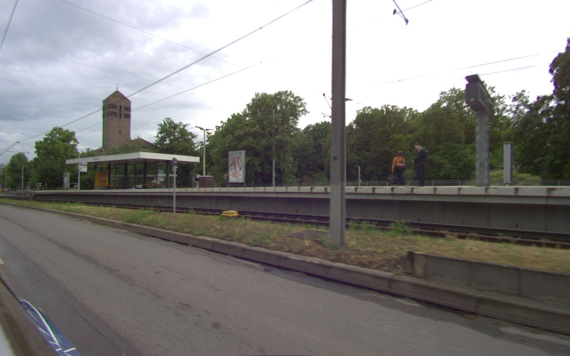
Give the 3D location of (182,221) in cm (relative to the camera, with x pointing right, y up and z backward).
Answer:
(-280, -123, -843)

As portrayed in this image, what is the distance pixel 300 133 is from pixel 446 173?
913 inches

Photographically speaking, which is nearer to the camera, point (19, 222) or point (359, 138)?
point (19, 222)

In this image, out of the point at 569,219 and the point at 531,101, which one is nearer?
the point at 569,219

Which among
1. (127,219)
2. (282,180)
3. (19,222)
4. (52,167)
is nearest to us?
(127,219)

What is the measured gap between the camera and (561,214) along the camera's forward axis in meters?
7.15

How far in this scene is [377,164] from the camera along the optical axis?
5234 centimetres

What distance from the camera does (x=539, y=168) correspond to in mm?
26727

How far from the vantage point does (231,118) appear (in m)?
45.3

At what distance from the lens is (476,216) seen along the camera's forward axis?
324 inches

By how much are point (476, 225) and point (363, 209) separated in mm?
3324

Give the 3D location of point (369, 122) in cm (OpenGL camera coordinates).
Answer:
(1652, 990, -5491)

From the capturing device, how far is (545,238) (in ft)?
20.3

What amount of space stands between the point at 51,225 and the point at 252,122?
102ft

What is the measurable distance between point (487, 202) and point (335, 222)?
13.7 ft

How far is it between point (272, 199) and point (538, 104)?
2755 centimetres

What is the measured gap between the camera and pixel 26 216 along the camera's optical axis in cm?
1434

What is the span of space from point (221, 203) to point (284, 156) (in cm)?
2996

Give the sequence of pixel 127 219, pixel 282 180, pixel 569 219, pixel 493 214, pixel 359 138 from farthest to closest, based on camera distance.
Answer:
pixel 359 138 → pixel 282 180 → pixel 127 219 → pixel 493 214 → pixel 569 219

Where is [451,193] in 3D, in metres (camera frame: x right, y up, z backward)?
(4.65, -0.44, -8.06)

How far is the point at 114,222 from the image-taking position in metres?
10.4

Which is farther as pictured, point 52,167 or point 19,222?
point 52,167

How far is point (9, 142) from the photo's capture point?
37209 mm
